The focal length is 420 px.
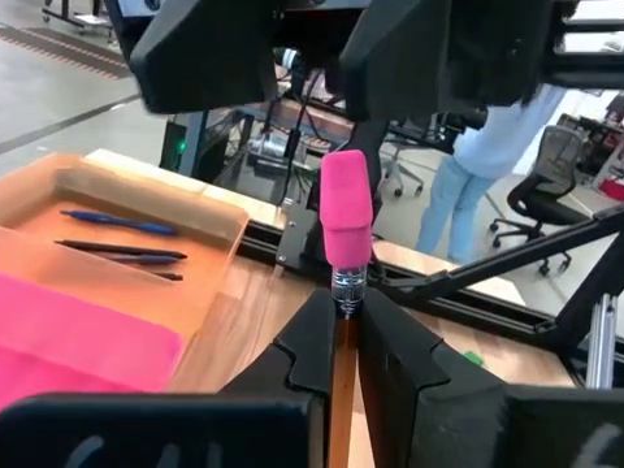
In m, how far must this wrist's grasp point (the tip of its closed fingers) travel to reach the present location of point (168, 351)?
0.261

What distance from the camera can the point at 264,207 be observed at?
27.49 inches

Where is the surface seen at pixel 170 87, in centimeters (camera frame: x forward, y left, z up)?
(11.6, 3.9, 4.0)

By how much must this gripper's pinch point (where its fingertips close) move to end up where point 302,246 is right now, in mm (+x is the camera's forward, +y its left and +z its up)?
(475, 23, 3)

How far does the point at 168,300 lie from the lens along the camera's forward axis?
15.56 inches

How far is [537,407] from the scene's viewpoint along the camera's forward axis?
0.036 m

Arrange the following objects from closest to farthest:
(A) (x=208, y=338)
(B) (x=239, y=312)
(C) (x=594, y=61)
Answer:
(C) (x=594, y=61)
(A) (x=208, y=338)
(B) (x=239, y=312)

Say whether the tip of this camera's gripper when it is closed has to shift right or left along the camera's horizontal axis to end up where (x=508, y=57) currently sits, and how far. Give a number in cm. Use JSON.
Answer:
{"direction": "right", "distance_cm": 5.7}

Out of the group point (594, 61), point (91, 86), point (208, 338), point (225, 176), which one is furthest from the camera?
point (91, 86)

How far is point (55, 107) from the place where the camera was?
3097mm

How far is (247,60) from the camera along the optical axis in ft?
0.452

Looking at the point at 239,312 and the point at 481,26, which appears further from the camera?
the point at 239,312

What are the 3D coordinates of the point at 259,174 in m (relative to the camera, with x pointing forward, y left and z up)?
(2.590, 0.324, 0.362)

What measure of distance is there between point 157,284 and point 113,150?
2741mm

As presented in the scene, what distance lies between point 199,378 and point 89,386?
0.090 metres

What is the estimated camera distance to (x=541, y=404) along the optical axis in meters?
0.036

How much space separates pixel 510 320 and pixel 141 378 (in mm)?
498

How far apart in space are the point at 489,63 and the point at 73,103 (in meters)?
3.769

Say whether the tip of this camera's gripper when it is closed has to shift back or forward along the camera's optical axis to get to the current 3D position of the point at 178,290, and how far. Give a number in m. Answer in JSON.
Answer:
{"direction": "forward", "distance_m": 0.278}

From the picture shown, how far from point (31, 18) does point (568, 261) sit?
6.233m

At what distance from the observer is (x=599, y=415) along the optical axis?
0.117 feet

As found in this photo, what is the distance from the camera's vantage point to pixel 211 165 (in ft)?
6.979

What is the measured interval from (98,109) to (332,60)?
3.678 meters

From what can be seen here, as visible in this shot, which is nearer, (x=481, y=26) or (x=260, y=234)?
(x=481, y=26)

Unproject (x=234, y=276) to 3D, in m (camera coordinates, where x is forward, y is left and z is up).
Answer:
(0.526, 0.097, -0.053)

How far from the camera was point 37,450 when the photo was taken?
0.035 meters

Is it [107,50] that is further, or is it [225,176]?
[107,50]
